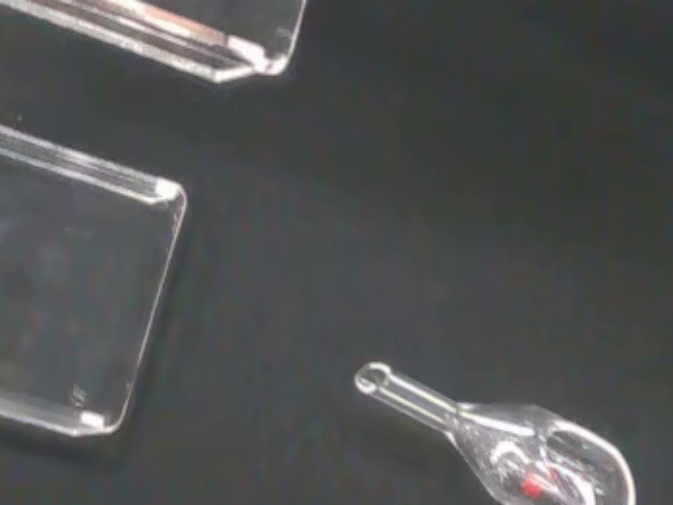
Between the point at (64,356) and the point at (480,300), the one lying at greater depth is the point at (480,300).
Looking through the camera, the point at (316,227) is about 45 centimeters away.
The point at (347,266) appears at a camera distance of 44 centimeters.
